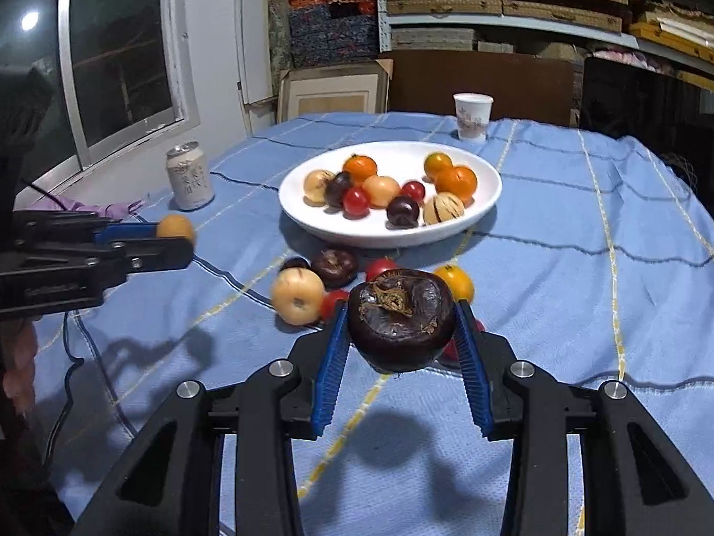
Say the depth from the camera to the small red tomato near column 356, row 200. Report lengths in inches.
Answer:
13 in
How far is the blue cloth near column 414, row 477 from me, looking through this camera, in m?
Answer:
0.13 m
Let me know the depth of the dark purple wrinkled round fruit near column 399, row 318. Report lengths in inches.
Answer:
4 in
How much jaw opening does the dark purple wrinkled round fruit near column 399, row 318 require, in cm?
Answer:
4 cm
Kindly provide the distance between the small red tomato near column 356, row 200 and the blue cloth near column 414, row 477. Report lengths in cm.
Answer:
26 cm
